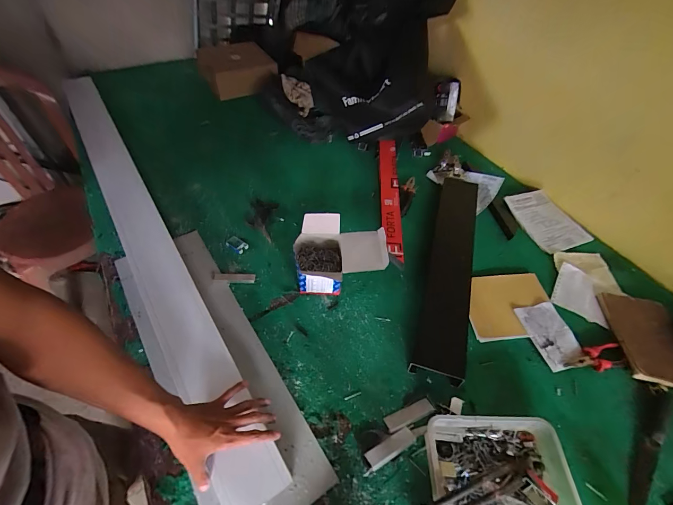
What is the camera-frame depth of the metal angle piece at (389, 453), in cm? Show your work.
Edge pixels: (364, 474), (416, 436)
Actual span parallel to the image plane ≈ 11.3 cm
Apparent span = √((416 - 364)² + (474 - 436)²) = 64 px
Focal length ≈ 330 px
Distance from the camera = focal length · actual span / apparent span = 330 · 11.3 / 64 = 58.3 cm
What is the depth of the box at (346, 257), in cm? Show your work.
Edge pixels: (294, 254), (388, 254)
Actual span parallel to the image plane ≈ 21.7 cm
Apparent span = 388 - 294 = 94 px
Distance from the camera = focal length · actual span / apparent span = 330 · 21.7 / 94 = 76.2 cm
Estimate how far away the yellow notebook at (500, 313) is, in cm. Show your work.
Edge pixels: (470, 299), (549, 299)
Actual span parallel to the image plane ≈ 18.5 cm
Apparent span = 549 - 470 = 79 px
Distance from the camera = focal length · actual span / apparent span = 330 · 18.5 / 79 = 77.3 cm
